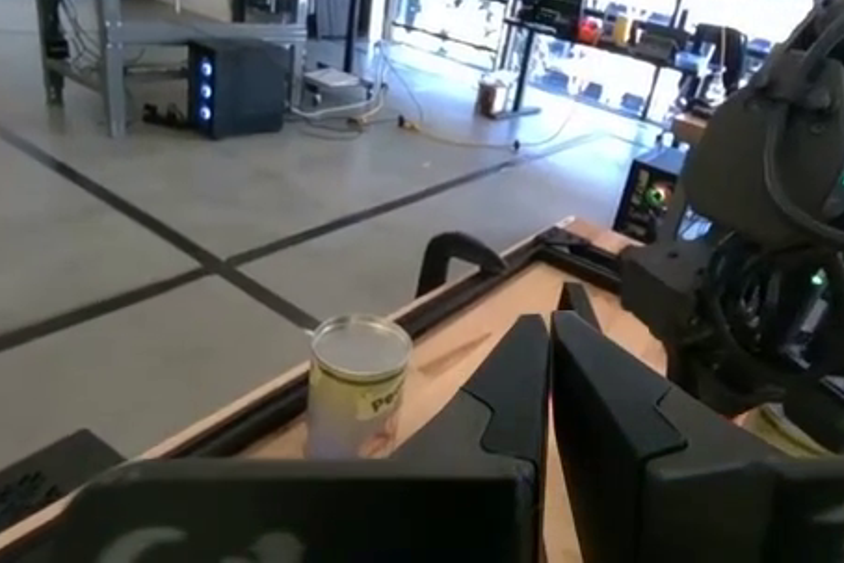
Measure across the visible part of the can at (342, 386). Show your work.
Actual span ~ 6.1 cm
Edges: (308, 384), (399, 390)
Apparent span = sqrt((399 - 308)**2 + (390 - 384)**2) = 91 px
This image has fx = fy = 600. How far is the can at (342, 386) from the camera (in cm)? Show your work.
Distance from the camera = focal length * actual span / apparent span = 600 * 6.1 / 91 = 40.2 cm
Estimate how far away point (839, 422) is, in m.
0.273
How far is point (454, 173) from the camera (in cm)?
359.0
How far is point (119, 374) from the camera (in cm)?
163.7
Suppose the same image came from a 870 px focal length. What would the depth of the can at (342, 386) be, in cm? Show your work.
Distance from the camera = focal length * actual span / apparent span = 870 * 6.1 / 91 = 58.3 cm
